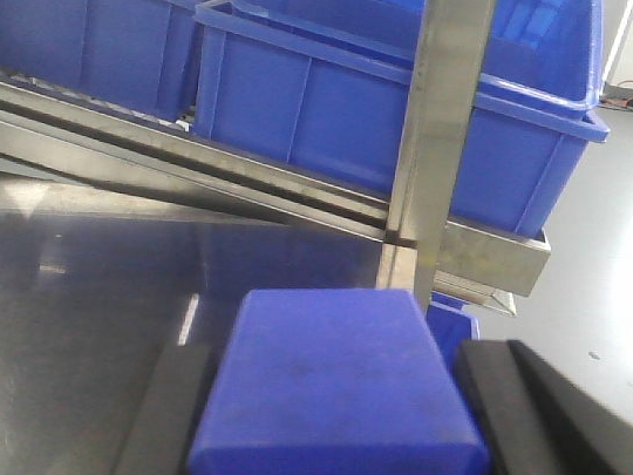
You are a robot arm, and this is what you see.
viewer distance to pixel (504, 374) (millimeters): 101
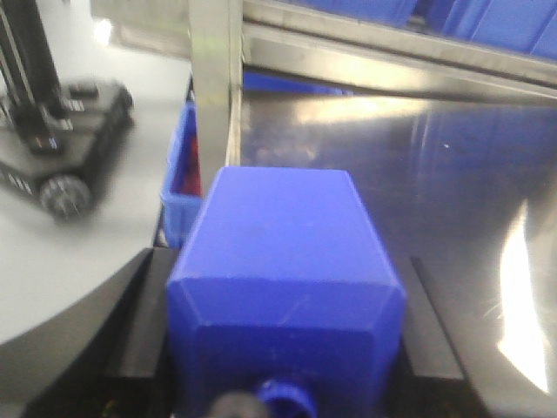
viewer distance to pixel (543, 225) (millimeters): 421
